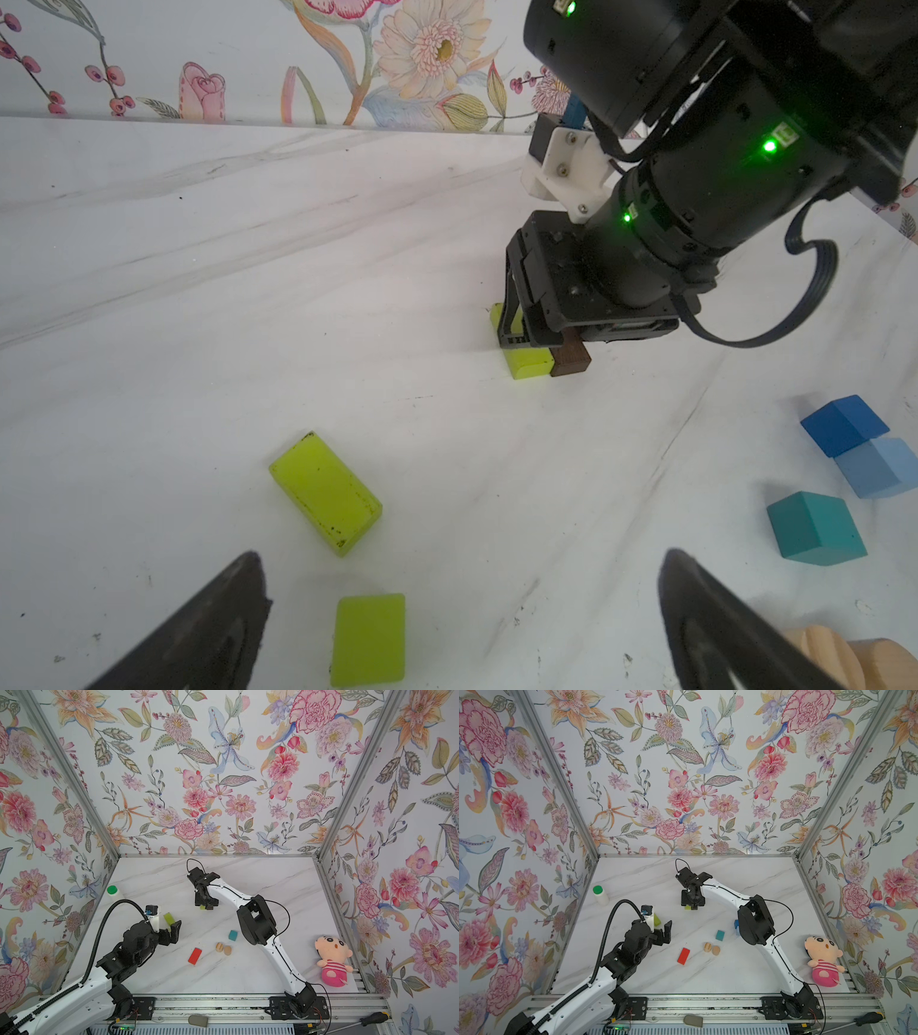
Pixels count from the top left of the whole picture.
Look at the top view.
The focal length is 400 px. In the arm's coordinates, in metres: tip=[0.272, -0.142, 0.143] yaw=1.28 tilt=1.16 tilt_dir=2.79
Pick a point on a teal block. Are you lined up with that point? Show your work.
Teal block: pixel (813, 527)
Going straight down, the gripper lands at: (417, 643)
Offset right in the picture ~ 0.227 m
Offset up in the picture ~ 0.051 m
Picture right, in the arm's axes = (cos(yaw), sin(yaw)) = (cos(1.28), sin(1.28)) = (0.287, 0.958)
Picture up, in the arm's axes = (-sin(yaw), cos(yaw)) = (-0.958, 0.287)
Move = offset right * picture right + offset up * picture up = 0.227 * (0.287, 0.958) + 0.051 * (-0.958, 0.287) = (0.016, 0.232) m
New position = tip + move = (0.272, -0.142) + (0.016, 0.232) = (0.288, 0.090) m
Distance to move = sqrt(0.016**2 + 0.232**2) = 0.233 m
Lined up (within 0.02 m)? 0.233 >= 0.02, so no
